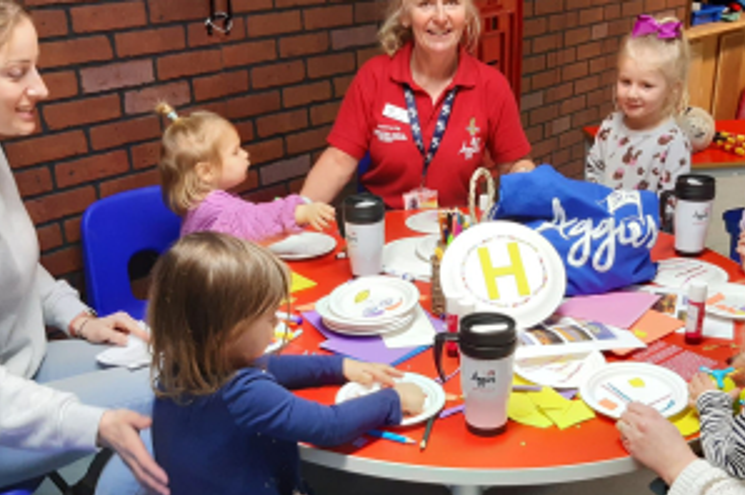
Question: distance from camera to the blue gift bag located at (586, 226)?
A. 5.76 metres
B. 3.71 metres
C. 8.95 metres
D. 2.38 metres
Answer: D

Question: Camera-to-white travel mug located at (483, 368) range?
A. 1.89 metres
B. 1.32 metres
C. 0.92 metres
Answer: A

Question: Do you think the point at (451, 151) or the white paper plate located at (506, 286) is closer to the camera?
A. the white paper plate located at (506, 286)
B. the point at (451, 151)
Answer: A

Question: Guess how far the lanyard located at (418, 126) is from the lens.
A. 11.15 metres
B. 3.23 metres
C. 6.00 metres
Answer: B

